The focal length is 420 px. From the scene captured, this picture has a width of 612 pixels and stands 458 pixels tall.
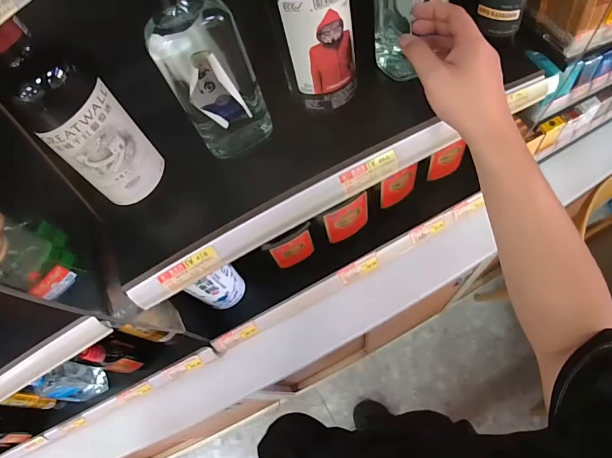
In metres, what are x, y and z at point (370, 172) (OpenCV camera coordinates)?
(0.064, -0.057, 0.410)

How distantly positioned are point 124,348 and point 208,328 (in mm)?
147

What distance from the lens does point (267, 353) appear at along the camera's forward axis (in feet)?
2.188

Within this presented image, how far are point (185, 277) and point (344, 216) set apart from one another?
0.884ft

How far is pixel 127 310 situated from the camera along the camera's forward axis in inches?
19.82

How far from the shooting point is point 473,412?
1.248m

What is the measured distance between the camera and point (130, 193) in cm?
38.0

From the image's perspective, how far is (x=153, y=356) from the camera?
656 millimetres

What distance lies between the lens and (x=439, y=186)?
76.2 centimetres

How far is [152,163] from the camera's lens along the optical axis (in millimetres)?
388

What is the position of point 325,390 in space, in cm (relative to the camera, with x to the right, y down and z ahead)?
(7.1, 57.0, 138.4)

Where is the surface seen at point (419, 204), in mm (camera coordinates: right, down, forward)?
(216, -49, 769)

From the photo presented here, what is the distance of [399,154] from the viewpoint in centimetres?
40.9

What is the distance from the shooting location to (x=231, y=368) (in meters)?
0.656
